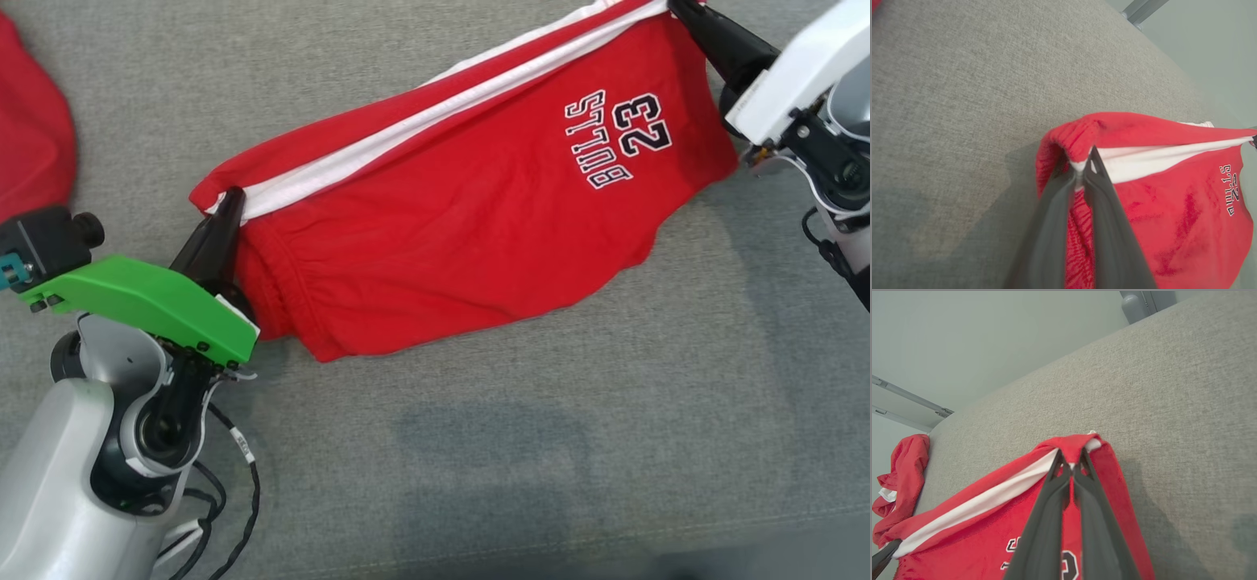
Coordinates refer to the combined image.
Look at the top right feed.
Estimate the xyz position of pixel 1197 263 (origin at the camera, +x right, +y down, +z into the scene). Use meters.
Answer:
(0.122, 0.109, 0.171)

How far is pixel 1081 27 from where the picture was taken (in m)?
0.186

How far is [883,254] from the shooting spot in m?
0.082

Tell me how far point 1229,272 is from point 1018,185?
0.258m

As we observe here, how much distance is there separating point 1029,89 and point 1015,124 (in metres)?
0.028

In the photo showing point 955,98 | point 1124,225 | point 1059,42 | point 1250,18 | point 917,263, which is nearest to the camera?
point 1124,225

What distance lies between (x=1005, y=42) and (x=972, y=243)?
125 mm

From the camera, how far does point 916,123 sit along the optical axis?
3.82 inches

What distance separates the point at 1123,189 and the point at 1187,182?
9.5 cm

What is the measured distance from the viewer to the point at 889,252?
3.27 inches

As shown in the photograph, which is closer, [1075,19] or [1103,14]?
[1075,19]

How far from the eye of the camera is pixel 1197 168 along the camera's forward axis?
0.212 meters

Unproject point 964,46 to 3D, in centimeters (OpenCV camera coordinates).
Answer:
(-6.1, -6.0, 11.8)

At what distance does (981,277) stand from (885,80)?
10.7 centimetres

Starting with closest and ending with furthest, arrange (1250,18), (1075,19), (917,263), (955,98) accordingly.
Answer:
1. (917,263)
2. (955,98)
3. (1075,19)
4. (1250,18)

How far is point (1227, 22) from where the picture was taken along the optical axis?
1.668ft

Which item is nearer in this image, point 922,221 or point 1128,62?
point 922,221

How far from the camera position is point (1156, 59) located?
0.267 metres

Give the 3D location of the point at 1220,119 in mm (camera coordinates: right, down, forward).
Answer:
(307, -48, 363)

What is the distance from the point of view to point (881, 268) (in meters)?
0.081

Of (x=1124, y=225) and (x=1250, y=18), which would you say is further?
(x=1250, y=18)

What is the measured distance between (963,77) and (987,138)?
3.9 centimetres

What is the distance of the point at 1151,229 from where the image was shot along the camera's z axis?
6.19 inches
